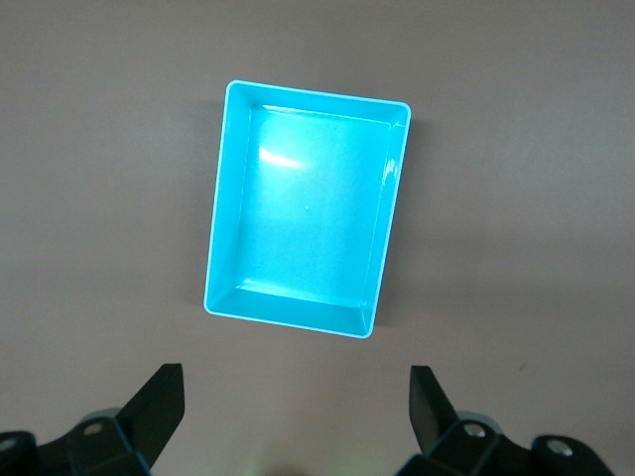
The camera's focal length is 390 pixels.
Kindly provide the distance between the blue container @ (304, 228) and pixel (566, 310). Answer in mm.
~446 millimeters.
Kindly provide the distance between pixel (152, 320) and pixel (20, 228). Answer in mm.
~269 millimeters.
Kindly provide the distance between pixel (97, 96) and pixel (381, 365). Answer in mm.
~635 millimeters.
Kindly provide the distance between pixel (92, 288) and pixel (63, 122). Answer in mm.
~275 millimeters.
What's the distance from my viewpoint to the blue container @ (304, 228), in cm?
~62.0 centimeters.
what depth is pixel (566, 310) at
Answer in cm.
~61.9 centimeters.
